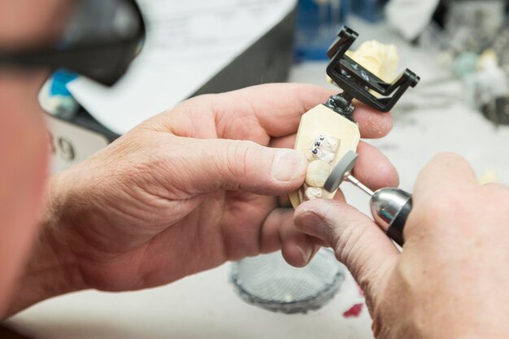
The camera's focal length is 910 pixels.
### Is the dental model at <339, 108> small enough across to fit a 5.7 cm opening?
Yep

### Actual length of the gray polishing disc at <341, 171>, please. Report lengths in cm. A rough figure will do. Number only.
2

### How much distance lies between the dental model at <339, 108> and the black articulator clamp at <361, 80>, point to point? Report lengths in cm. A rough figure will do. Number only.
2

